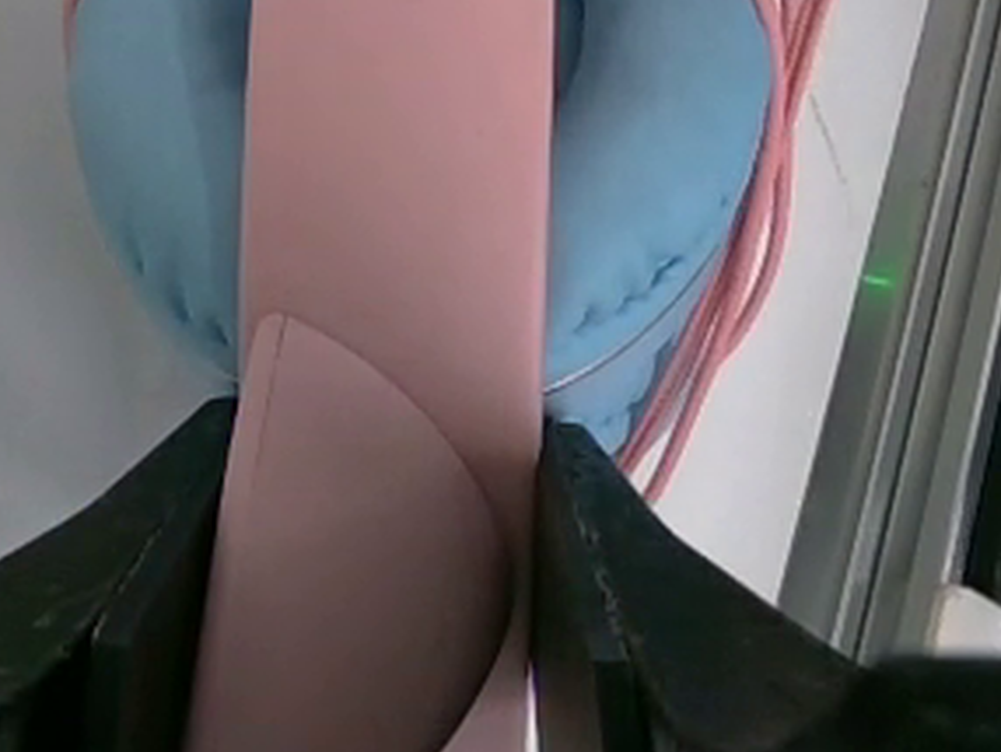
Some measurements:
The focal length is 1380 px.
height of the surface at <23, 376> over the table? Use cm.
0.0
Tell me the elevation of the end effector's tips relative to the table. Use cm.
8.8
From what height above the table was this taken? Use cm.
20.7
